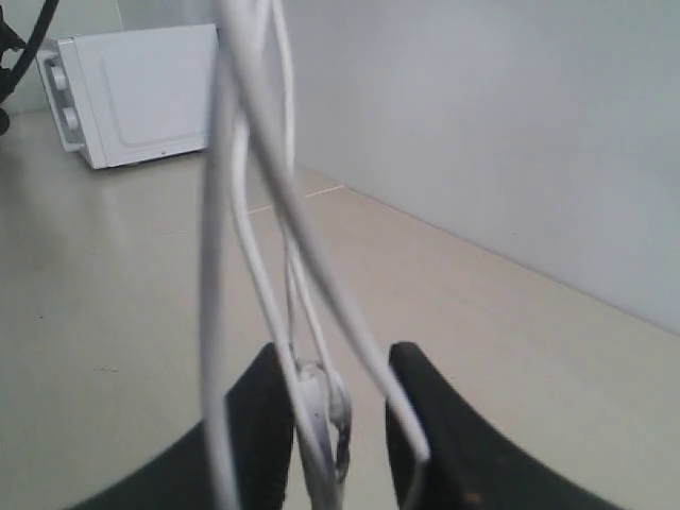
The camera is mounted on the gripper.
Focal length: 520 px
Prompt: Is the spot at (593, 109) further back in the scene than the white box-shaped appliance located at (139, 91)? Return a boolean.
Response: false

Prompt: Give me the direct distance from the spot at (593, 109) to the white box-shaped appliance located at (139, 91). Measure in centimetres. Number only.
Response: 85.2

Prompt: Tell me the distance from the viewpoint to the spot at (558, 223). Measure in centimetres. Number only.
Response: 53.2

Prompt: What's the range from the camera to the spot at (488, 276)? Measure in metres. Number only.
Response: 0.583

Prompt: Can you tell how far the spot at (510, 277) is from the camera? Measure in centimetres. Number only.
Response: 57.7

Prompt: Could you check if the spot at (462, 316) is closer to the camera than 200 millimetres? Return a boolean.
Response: false

